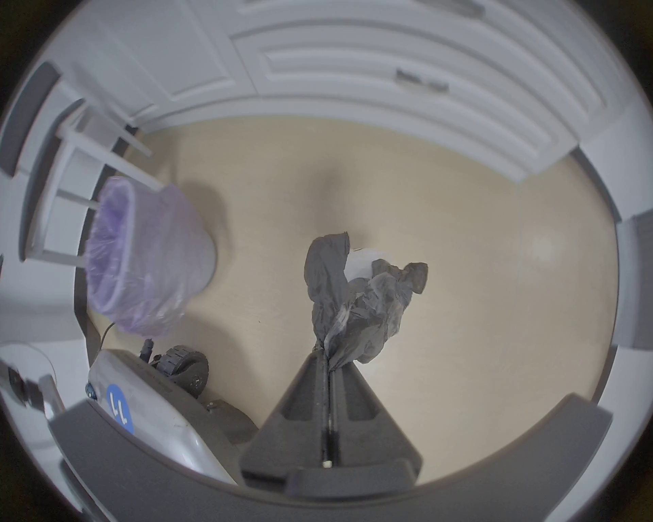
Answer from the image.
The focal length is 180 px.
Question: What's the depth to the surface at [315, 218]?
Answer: 0.382 m

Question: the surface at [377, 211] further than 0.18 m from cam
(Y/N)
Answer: Y

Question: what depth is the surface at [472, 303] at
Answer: 0.336 m

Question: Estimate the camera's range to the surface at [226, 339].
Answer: 0.370 m

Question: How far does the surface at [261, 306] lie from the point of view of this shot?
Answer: 0.372 m

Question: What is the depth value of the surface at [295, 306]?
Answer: 0.366 m

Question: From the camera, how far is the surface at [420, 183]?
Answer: 0.373 m

